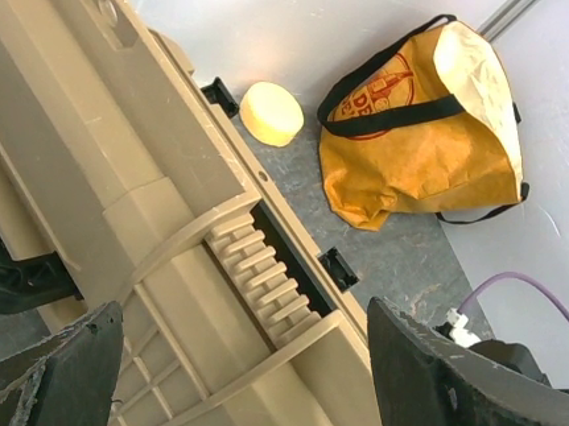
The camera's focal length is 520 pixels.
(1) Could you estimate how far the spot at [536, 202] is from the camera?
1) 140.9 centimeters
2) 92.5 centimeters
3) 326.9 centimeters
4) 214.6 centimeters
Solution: 2) 92.5 centimeters
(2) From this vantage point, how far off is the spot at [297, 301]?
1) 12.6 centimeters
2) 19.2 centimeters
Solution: 2) 19.2 centimeters
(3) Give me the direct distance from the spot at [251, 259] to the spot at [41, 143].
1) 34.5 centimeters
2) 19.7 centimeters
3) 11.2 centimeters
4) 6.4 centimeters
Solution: 3) 11.2 centimeters
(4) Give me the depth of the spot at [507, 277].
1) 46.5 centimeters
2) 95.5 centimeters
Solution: 2) 95.5 centimeters
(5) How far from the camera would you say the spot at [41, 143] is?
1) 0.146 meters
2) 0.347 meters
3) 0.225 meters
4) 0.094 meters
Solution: 3) 0.225 meters
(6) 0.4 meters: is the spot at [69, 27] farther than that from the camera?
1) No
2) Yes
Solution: 1) No
